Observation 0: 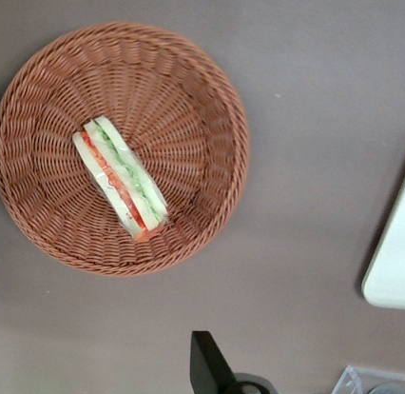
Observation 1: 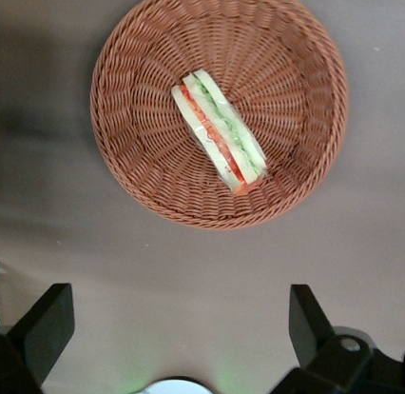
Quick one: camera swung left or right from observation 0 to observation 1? left
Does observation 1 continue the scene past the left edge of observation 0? yes
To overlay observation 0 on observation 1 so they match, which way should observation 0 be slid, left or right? right
